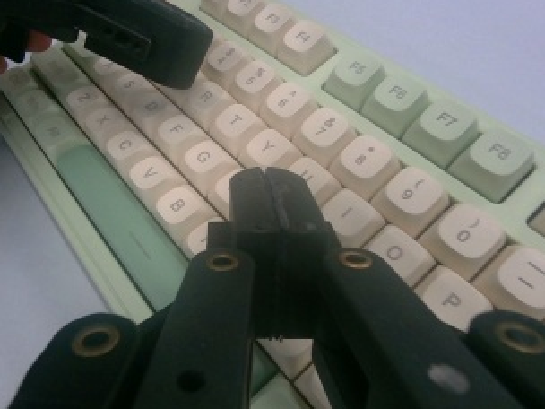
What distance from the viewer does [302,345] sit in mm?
108

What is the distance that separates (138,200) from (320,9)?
0.541 ft

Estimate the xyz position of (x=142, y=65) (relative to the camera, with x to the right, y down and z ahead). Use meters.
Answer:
(-0.046, -0.049, 0.133)

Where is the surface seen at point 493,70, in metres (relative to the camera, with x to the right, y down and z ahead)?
(0.106, -0.064, 0.197)

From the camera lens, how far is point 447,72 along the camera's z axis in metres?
0.199

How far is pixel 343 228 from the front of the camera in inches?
4.86

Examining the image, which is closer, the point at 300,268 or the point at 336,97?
the point at 300,268

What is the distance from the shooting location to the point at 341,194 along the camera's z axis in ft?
0.424

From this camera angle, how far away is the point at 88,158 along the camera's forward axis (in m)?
0.149

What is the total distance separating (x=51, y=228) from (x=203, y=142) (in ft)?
0.271

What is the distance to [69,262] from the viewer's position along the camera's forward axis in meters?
0.157

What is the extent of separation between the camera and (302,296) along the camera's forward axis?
80 mm

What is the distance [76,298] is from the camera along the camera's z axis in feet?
0.488

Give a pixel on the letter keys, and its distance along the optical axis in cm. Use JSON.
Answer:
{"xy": [341, 214], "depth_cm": 12.6}

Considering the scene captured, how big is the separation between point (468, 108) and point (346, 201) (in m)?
0.051

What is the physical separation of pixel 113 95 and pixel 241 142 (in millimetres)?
66

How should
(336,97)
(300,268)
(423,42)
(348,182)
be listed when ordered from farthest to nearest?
1. (423,42)
2. (336,97)
3. (348,182)
4. (300,268)
